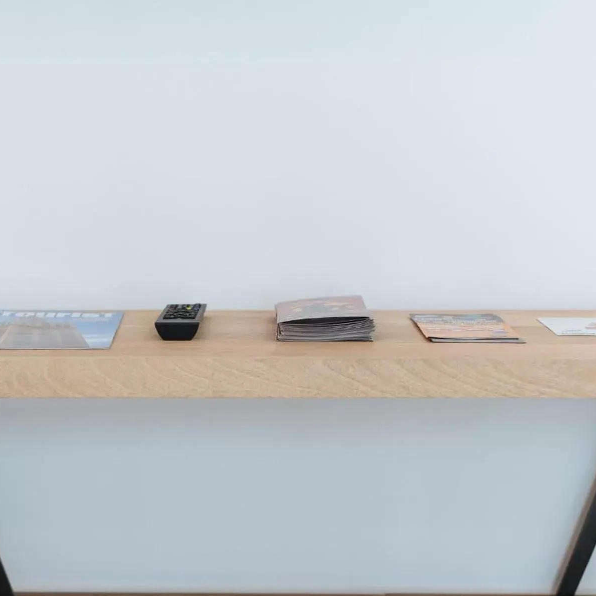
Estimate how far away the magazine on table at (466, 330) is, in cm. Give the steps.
Opposite edges: (410, 316), (523, 342)
True span across the line of sight ≈ 17.7 cm
Span in the image = √((523 - 410)² + (342 - 316)²) = 116 px
Focal length ≈ 850 px
Distance from the camera = focal length · true span / span in the image = 850 · 17.7 / 116 = 129.7 cm
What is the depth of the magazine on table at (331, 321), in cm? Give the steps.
Opposite edges: (275, 320), (371, 317)
True span across the line of sight ≈ 14.2 cm
Span in the image = √((371 - 275)² + (320 - 317)²) = 96 px
Distance from the camera = focal length · true span / span in the image = 850 · 14.2 / 96 = 125.7 cm
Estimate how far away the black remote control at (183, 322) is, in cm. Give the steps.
Opposite edges: (154, 321), (201, 321)
True span across the line of sight ≈ 6.8 cm
Span in the image = 201 - 154 = 47 px
Distance from the camera = focal length · true span / span in the image = 850 · 6.8 / 47 = 123.0 cm
